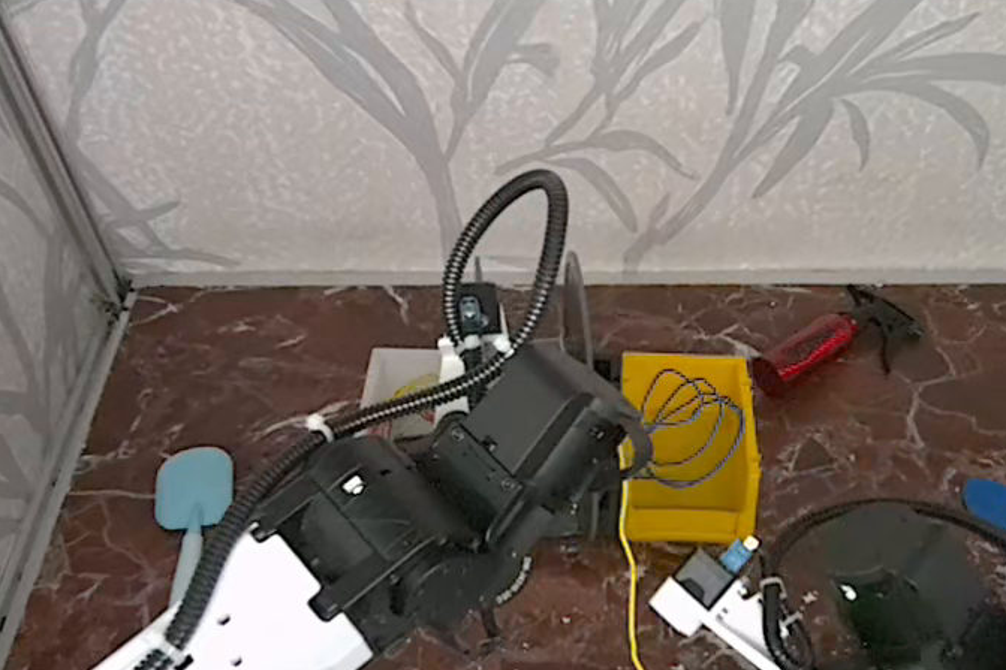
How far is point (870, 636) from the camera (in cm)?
57.9
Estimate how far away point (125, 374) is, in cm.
115.8
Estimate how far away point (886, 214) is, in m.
1.227
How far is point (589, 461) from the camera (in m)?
0.520
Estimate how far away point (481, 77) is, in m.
1.086
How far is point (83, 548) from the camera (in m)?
1.024
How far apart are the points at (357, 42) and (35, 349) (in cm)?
46.1
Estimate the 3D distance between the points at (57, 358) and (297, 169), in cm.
33.1
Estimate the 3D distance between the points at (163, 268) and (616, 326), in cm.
52.6
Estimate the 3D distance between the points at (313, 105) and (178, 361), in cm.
30.7
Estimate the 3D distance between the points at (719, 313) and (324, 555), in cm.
82.0
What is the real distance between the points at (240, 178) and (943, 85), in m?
0.734
